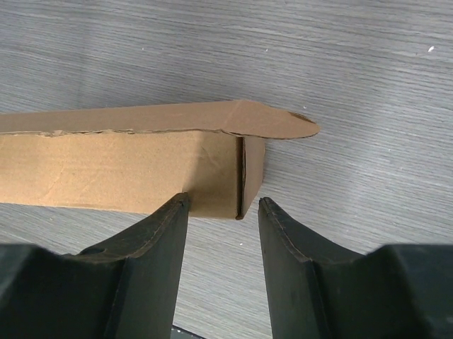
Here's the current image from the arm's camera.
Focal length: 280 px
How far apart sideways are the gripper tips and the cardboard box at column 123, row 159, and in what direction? From here, 5.4 cm to the left.
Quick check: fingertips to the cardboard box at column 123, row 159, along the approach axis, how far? 1.9 cm in the pointing direction.
